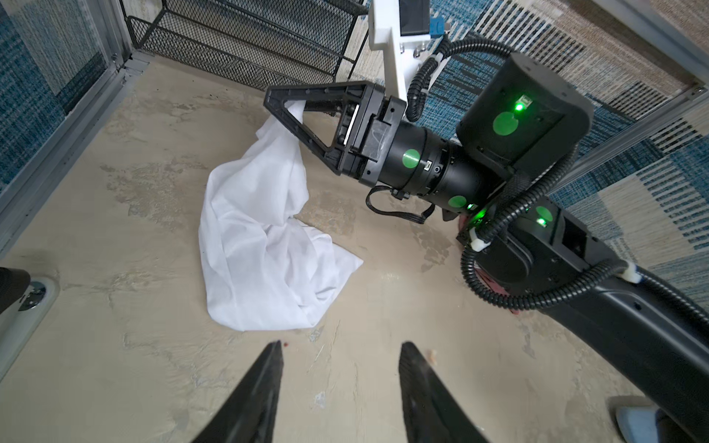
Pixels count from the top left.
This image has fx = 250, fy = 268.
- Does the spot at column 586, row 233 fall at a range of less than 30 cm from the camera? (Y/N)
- Y
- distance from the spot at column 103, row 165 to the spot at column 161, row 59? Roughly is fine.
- That's roughly 26 cm.
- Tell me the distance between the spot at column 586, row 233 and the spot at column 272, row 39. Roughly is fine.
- It's about 54 cm.
